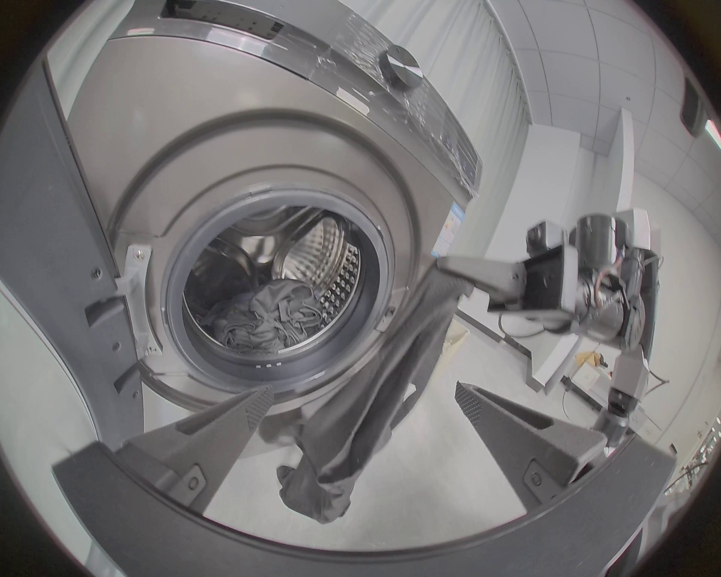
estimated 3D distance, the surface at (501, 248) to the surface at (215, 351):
267.3 cm.
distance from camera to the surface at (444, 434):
65.3 cm.
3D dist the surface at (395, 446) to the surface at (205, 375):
64.7 cm.
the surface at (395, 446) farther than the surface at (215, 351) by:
29.3 cm.
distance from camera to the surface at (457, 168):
27.6 cm.
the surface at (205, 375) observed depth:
20.6 cm.
